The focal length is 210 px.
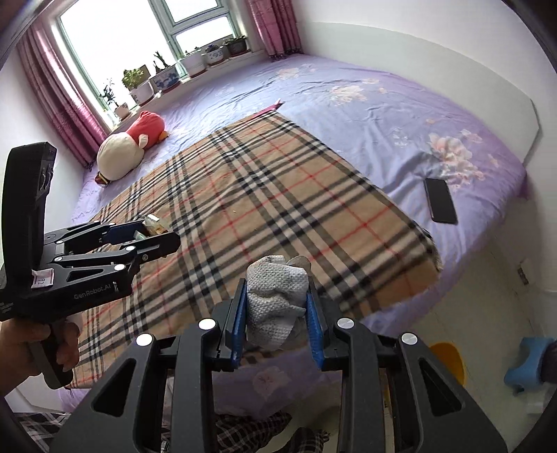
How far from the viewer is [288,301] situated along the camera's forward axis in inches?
3.98

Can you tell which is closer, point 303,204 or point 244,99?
point 303,204

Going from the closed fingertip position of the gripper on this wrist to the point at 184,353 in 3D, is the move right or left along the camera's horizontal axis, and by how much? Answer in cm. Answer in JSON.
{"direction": "left", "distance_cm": 3.1}

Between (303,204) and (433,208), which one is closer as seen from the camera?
(303,204)

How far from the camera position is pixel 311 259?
0.578ft

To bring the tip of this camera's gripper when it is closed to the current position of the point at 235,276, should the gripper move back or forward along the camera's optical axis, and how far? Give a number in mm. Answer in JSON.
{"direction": "forward", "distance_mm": 57}

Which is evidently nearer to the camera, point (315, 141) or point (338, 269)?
point (338, 269)

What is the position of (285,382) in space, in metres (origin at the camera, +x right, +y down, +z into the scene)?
(0.016, 0.297, 0.340)

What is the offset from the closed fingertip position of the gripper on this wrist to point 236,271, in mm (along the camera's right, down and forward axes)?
(-38, 2, 59)

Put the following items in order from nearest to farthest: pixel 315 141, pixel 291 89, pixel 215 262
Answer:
1. pixel 215 262
2. pixel 315 141
3. pixel 291 89

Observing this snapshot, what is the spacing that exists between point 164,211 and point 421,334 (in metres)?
0.96

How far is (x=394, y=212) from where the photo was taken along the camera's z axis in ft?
0.59

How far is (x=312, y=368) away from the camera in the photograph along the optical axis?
0.34 metres

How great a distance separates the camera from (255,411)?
0.34 m

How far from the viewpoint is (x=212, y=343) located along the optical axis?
0.07m

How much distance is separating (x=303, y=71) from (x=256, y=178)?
1.36 m

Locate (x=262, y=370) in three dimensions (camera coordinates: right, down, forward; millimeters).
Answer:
(-29, 264, 340)

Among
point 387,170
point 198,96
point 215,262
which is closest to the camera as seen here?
point 215,262

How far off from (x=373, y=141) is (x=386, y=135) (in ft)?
0.24

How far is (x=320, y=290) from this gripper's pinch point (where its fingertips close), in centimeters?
4.3

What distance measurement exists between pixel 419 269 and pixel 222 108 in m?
1.27

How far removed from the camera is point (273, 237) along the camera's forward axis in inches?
7.85

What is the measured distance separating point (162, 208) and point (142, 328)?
0.18 meters

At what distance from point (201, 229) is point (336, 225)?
0.14m

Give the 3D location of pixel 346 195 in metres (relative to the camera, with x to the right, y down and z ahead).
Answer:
(0.068, -0.034, 0.205)

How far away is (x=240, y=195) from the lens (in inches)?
9.71

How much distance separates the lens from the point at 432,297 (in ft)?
1.13
